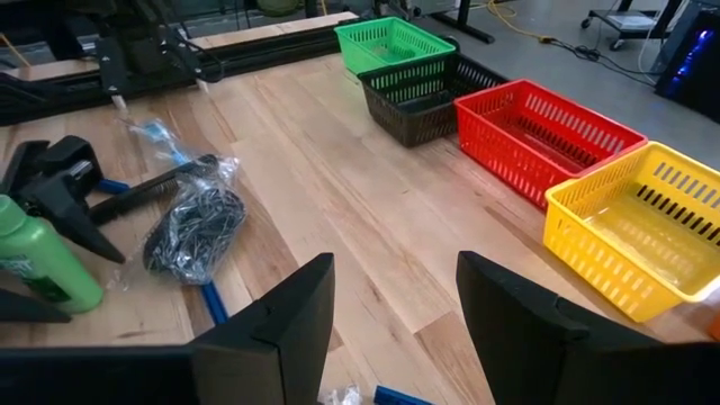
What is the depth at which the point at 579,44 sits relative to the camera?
118.44 inches

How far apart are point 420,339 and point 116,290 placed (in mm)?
234

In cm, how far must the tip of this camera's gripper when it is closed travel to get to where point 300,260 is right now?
20.7

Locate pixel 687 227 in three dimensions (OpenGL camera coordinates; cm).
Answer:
(28.9, -2.3, -32.4)

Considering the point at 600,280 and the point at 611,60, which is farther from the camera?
the point at 611,60

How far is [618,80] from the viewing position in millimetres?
2557

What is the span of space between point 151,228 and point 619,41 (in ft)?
12.410

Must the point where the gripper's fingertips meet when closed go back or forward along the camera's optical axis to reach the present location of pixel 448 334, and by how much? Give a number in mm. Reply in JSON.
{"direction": "forward", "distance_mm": 148}

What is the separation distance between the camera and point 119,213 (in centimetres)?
33.7

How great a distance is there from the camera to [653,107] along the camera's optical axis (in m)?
2.282

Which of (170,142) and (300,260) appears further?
(170,142)

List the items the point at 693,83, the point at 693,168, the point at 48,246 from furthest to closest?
the point at 693,83
the point at 693,168
the point at 48,246

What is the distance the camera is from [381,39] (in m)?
0.594

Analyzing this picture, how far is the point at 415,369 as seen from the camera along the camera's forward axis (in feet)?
0.785

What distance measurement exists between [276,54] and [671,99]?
281.6 centimetres

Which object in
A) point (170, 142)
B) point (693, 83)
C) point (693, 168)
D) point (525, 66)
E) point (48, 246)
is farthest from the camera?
point (525, 66)

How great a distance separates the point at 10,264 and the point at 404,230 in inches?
10.94

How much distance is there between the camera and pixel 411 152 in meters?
0.415

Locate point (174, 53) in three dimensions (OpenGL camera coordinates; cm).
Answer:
(-26.8, 20.7, -50.1)

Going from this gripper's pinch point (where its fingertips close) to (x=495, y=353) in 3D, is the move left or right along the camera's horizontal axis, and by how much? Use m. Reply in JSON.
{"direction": "right", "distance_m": 0.018}

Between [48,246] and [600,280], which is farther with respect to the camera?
[600,280]

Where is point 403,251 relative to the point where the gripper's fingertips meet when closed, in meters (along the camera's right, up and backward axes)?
(0.020, -0.023, -0.203)

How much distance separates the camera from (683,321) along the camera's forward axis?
0.266 m

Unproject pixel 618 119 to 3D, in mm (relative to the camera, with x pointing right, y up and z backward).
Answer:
(1511, 499, -2172)

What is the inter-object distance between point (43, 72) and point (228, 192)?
1.505 ft

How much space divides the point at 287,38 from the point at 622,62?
3.121m

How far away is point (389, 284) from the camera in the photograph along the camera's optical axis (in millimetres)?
288
